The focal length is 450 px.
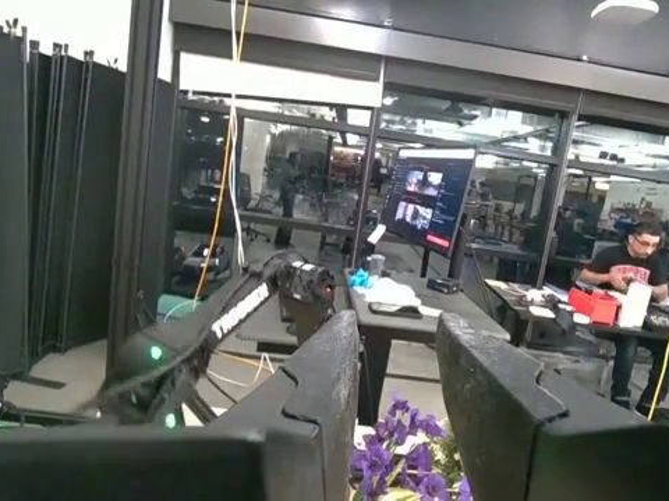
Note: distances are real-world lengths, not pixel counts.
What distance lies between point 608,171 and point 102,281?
3740mm

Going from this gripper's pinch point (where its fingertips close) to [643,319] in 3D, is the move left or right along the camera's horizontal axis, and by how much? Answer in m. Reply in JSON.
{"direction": "right", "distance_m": 1.637}

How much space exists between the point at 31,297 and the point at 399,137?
2.608 meters

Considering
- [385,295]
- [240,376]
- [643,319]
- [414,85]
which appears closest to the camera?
[385,295]

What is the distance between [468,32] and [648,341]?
8.074 feet

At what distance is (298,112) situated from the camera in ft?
11.564

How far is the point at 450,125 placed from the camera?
11.359ft

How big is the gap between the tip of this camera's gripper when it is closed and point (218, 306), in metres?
0.443

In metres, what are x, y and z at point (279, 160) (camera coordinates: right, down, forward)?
(-0.428, -0.707, 3.589)

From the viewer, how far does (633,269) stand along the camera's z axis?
102.36 inches

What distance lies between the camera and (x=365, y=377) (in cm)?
127.7

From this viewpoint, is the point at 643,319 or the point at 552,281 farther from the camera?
the point at 552,281

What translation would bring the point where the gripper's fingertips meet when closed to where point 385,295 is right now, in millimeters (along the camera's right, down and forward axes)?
(145, 124, 1311)

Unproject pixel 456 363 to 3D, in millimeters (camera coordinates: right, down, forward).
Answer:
(24, 22, 87)

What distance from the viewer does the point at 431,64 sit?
3.357 m

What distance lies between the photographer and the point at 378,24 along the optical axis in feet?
10.814

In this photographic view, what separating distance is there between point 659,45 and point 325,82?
2.532m

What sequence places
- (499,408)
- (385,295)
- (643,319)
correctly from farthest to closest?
(643,319)
(385,295)
(499,408)

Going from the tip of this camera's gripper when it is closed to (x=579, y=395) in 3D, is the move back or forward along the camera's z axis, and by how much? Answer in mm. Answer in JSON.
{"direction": "back", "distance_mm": 45}

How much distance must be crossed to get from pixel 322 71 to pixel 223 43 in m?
0.756

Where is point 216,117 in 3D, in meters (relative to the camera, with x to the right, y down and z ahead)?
(-0.908, -1.031, 3.554)

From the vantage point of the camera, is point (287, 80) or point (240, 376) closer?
point (240, 376)

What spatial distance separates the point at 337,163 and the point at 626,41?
235.1cm

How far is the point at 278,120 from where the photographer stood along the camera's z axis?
353.0cm

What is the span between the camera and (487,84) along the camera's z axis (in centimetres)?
336.2

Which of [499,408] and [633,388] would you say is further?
[633,388]

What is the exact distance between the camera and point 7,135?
84.49 inches
